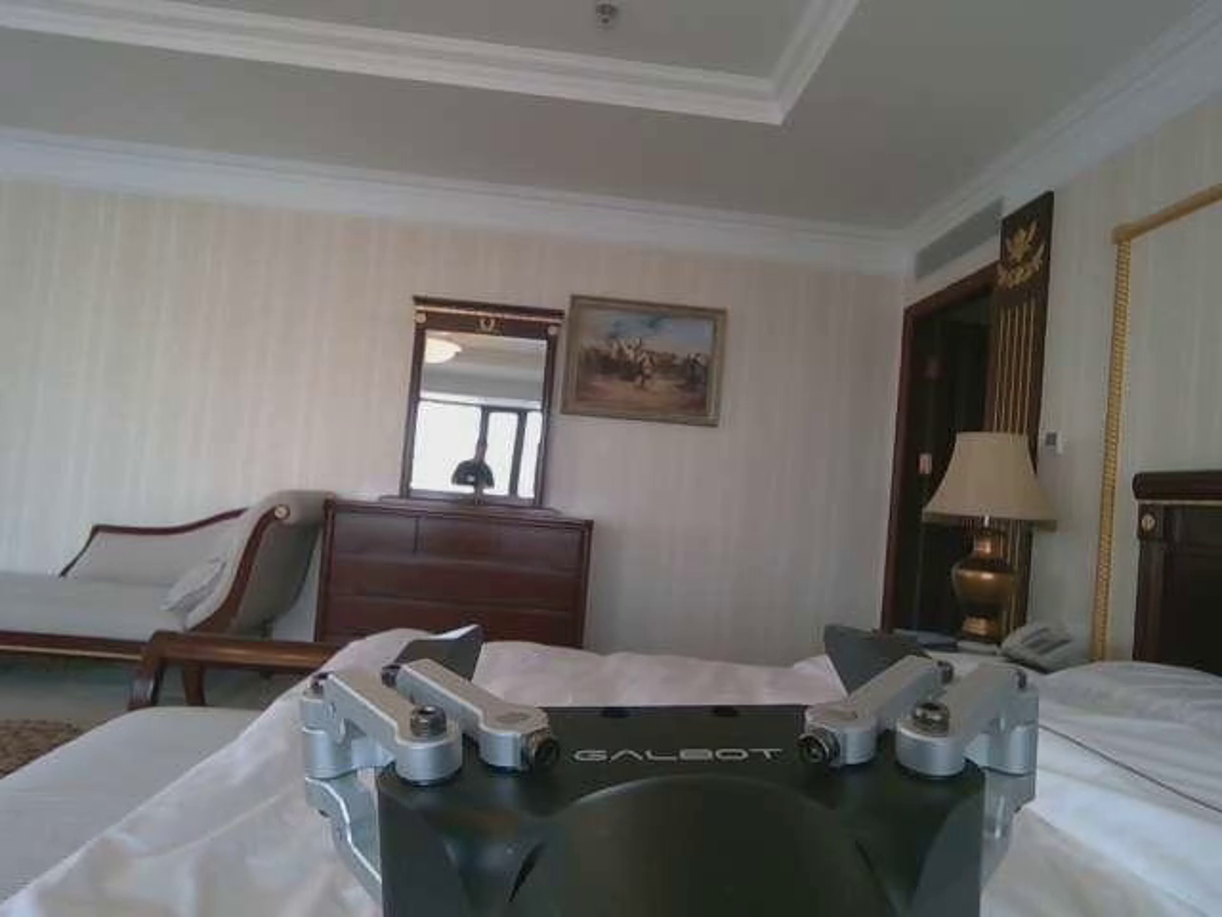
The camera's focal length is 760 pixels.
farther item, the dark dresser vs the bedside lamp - The dark dresser.
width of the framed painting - 0.8 m.
